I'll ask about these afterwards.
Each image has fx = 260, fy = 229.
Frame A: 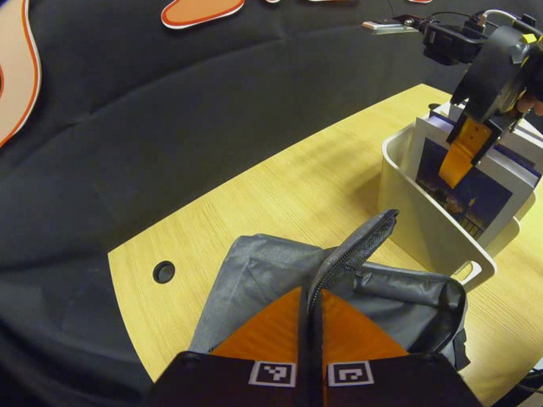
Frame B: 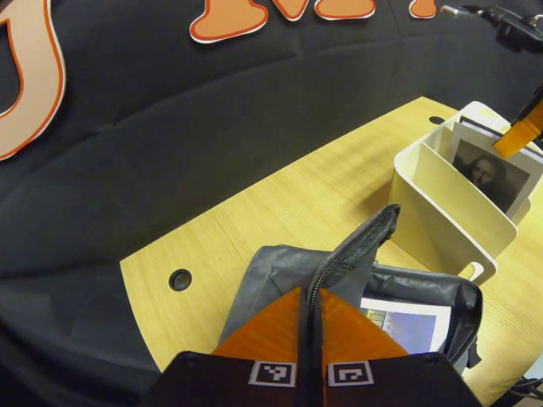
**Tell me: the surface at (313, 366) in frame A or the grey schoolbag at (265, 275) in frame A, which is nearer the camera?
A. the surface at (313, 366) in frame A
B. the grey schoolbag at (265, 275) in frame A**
A

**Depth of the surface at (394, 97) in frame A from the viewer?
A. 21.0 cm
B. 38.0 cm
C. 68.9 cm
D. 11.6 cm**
C

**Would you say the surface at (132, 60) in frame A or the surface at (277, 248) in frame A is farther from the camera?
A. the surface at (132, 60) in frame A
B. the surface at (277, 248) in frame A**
B

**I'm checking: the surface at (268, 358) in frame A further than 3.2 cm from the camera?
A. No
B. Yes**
B

